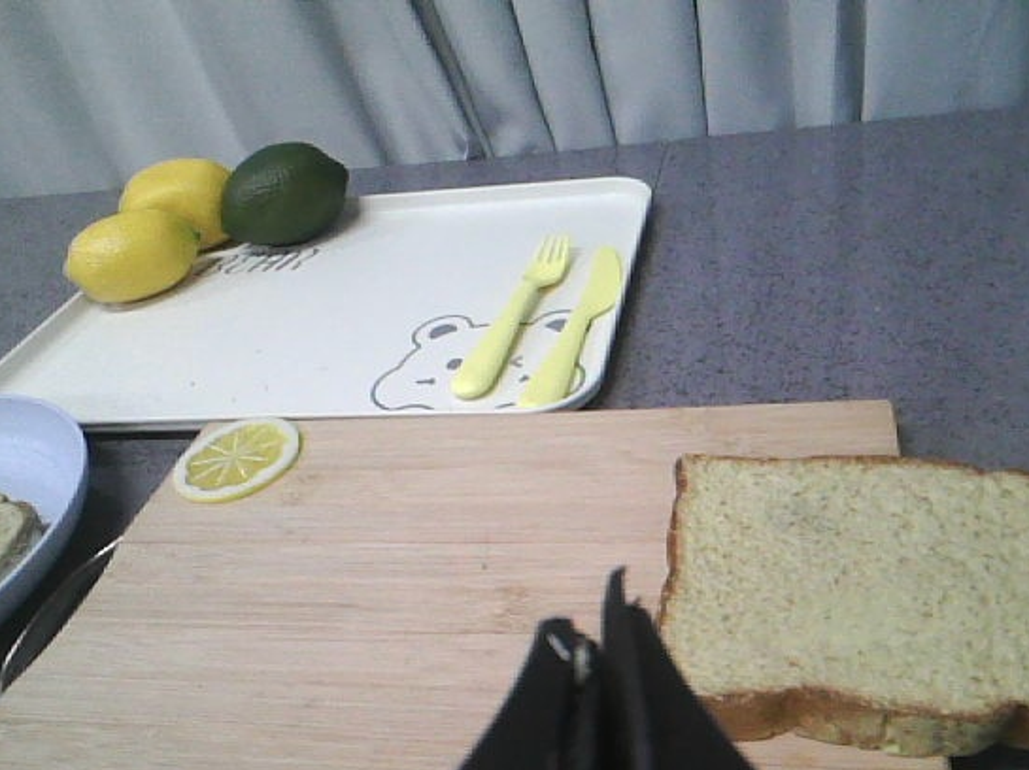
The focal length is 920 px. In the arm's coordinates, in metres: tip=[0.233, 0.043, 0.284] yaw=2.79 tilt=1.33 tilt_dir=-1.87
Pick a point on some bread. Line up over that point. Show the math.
Bread: at (895, 597)
Where the gripper would land: below the picture
Gap right in the picture ≈ 0.063 m
Gap up in the picture ≈ 0.130 m
Picture right, in the arm's axes = (cos(yaw), sin(yaw)) = (cos(2.79), sin(2.79)) = (-0.939, 0.344)
Picture up, in the arm's axes = (-sin(yaw), cos(yaw)) = (-0.344, -0.939)
Move = gap right × picture right + gap up × picture up = 0.063 × (-0.939, 0.344) + 0.130 × (-0.344, -0.939) = (-0.104, -0.100) m
New position = tip + move = (0.233, 0.043) + (-0.104, -0.100) = (0.129, -0.057) m
Distance to move = √((-0.104)² + (-0.100)²) = 0.144 m
Already lined up (within 0.02 m)? 0.144 ≥ 0.02, so no
